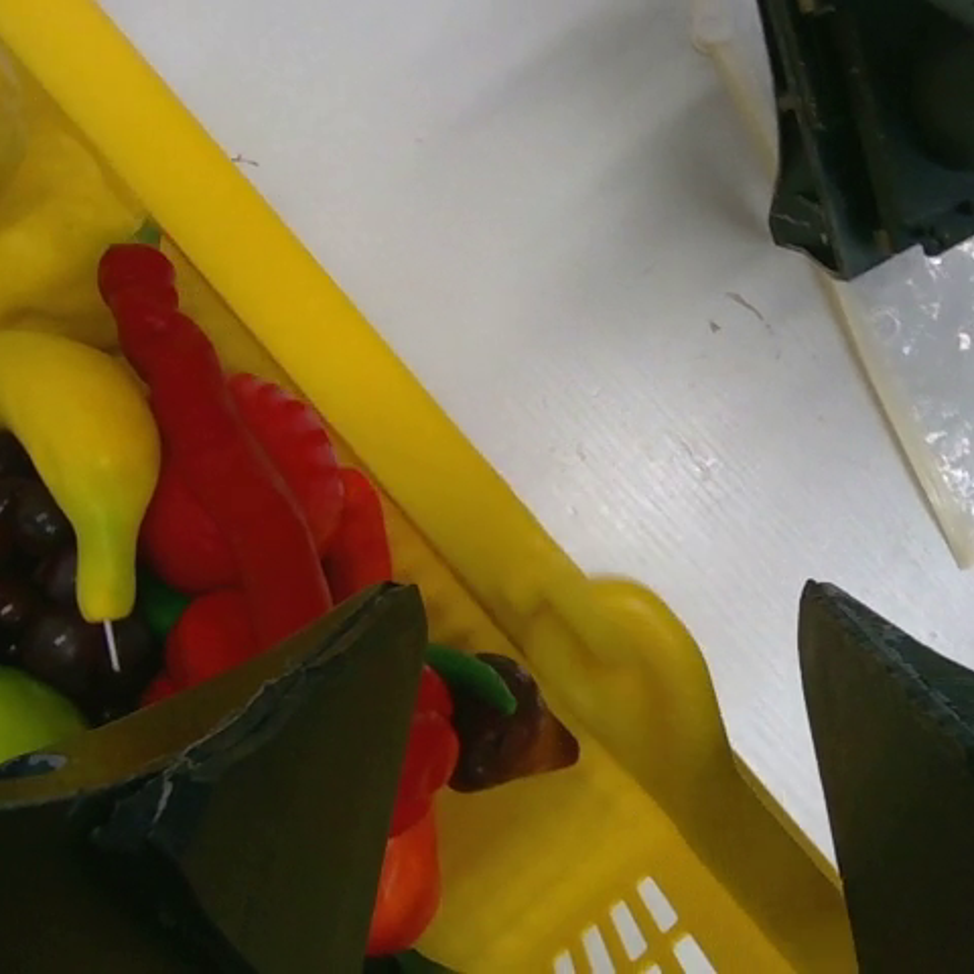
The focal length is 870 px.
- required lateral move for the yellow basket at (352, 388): left
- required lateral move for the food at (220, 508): left
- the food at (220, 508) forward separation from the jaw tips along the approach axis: 7.3 cm
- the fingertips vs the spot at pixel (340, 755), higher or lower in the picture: higher
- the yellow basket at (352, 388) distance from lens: 12.7 cm
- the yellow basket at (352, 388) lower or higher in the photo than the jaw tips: higher
